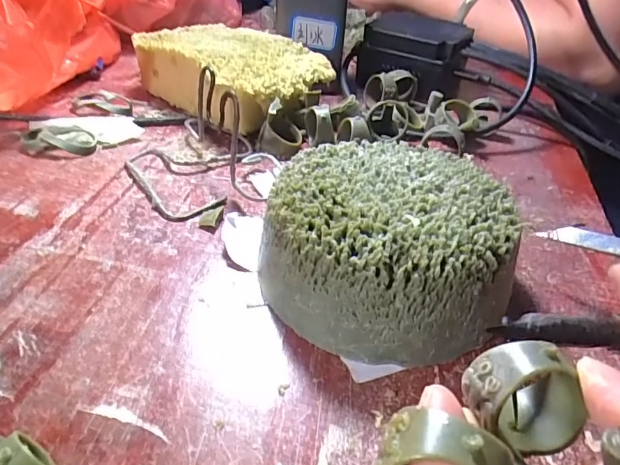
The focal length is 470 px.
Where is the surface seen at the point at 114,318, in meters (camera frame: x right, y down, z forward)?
(-0.078, 0.034, 0.186)

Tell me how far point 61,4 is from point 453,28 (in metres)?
0.288

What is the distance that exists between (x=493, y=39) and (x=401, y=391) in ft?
1.499

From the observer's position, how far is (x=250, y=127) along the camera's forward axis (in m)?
0.306

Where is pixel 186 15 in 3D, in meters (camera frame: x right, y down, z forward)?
(-0.125, -0.220, 0.472)

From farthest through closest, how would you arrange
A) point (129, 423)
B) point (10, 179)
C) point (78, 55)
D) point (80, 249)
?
point (78, 55) > point (10, 179) > point (80, 249) > point (129, 423)

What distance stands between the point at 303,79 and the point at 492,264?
211 mm

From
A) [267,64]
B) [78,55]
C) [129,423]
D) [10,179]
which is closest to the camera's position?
[129,423]

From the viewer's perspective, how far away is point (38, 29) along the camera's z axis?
273 mm

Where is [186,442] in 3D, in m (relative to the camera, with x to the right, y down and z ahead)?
(-0.039, 0.067, 0.147)

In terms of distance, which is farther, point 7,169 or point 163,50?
point 163,50

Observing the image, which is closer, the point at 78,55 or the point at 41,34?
the point at 41,34

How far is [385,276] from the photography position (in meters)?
0.157

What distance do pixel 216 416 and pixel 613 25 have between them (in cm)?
43.5

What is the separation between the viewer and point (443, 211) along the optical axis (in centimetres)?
17.5

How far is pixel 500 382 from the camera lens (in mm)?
102

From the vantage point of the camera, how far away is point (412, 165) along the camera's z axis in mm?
205

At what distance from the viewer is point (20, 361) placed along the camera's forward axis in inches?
6.60

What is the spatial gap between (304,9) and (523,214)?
223mm

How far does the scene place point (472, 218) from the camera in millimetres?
174

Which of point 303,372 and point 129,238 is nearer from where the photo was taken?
point 303,372

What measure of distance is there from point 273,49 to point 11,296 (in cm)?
23.1

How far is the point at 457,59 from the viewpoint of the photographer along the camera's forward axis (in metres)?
0.366
